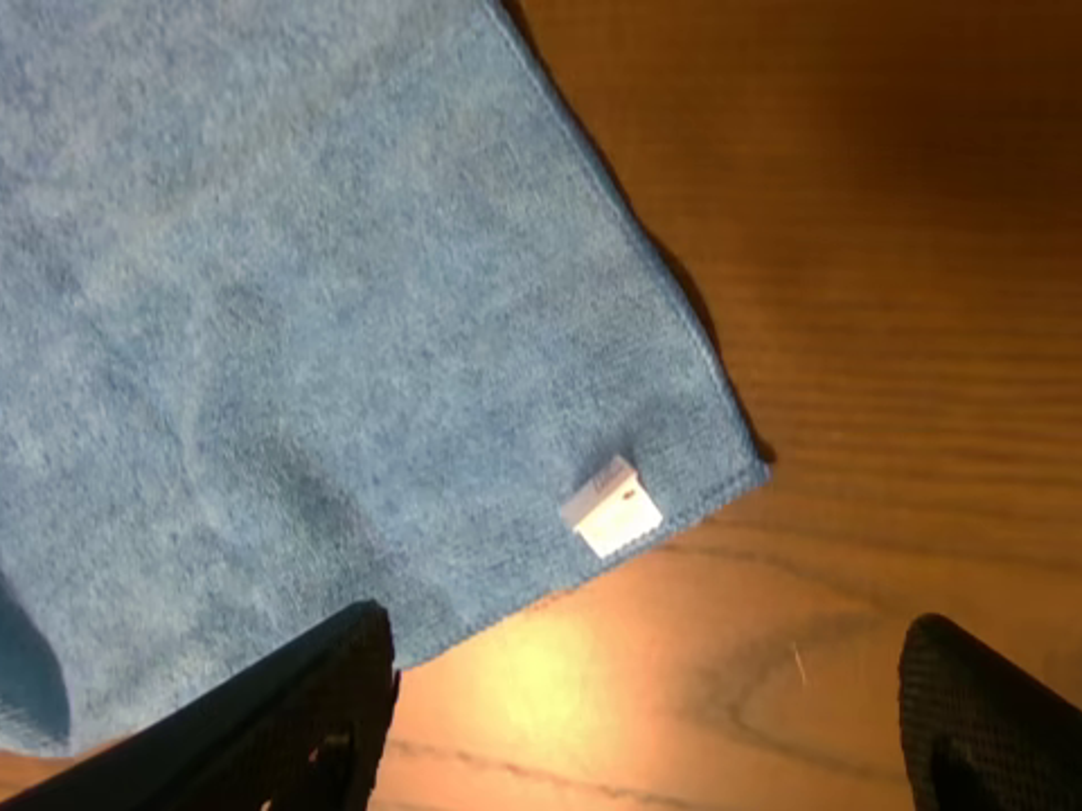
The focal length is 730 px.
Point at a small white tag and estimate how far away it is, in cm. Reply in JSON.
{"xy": [614, 514], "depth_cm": 20.2}
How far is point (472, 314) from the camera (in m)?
0.198
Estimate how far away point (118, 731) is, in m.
0.235
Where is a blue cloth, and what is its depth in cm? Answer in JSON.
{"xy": [314, 323], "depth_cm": 20.3}
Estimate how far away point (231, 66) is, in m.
0.194
